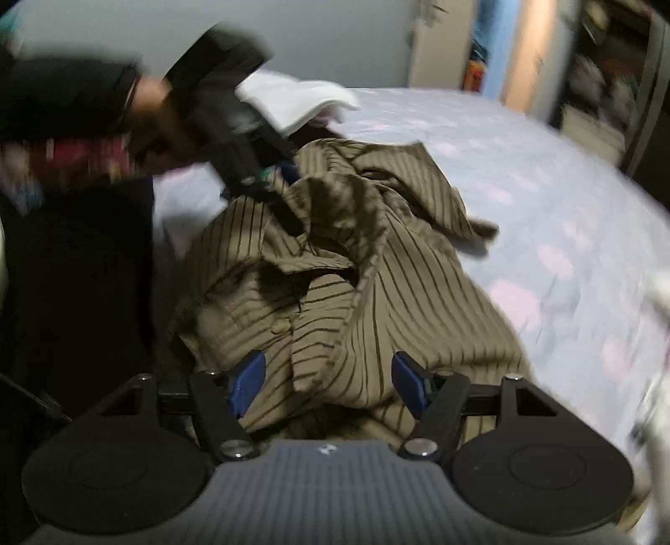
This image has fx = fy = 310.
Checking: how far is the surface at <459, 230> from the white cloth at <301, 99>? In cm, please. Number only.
31.3
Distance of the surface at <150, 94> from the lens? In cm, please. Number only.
21.3
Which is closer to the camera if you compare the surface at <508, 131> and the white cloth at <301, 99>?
white cloth at <301, 99>
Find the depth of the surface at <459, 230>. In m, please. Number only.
0.366
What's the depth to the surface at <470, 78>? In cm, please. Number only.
297.9
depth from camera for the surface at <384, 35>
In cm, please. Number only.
159.2
